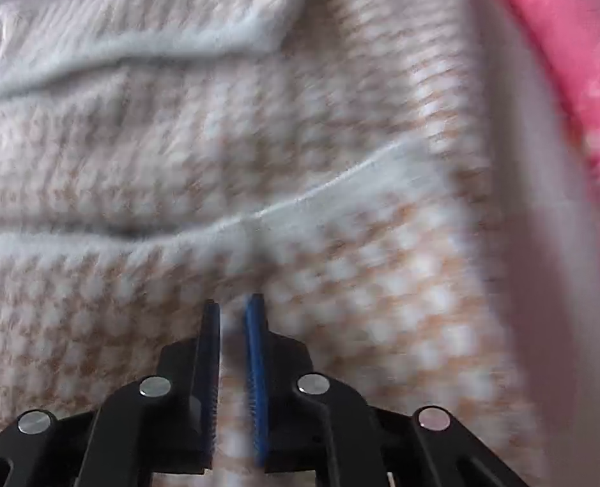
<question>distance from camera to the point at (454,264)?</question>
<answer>123 mm</answer>
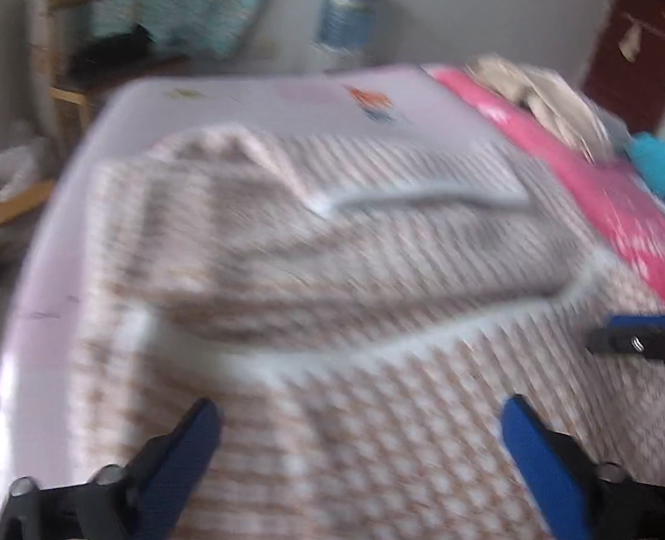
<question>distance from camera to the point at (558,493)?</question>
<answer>63 mm</answer>
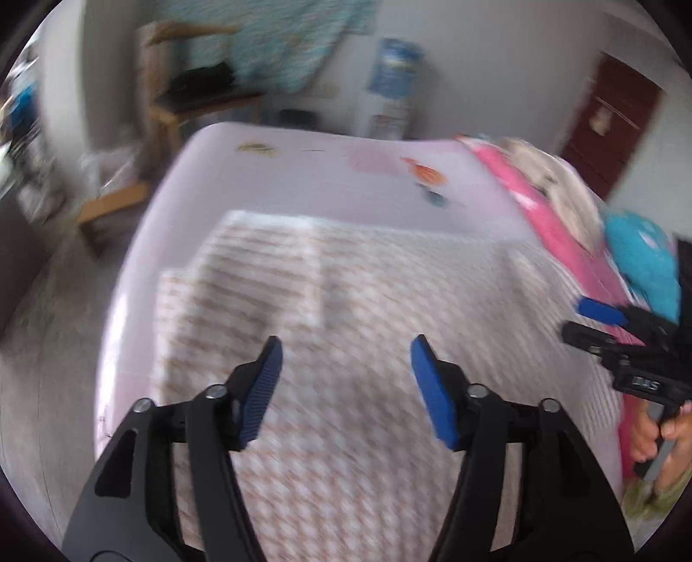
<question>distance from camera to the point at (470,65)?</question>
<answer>1293 mm</answer>
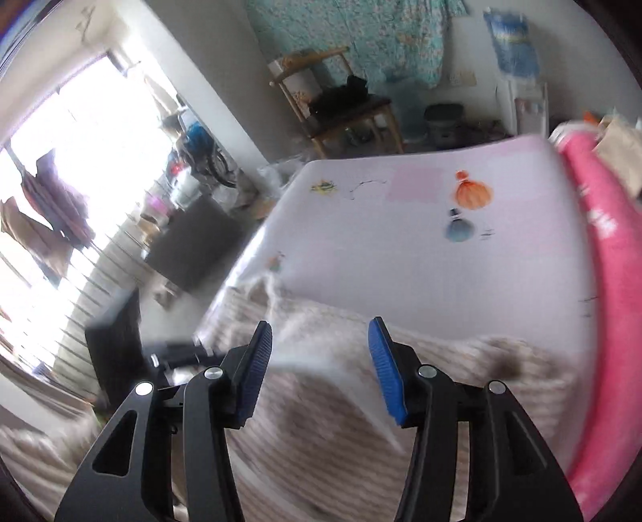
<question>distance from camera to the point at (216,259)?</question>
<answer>1506 mm</answer>
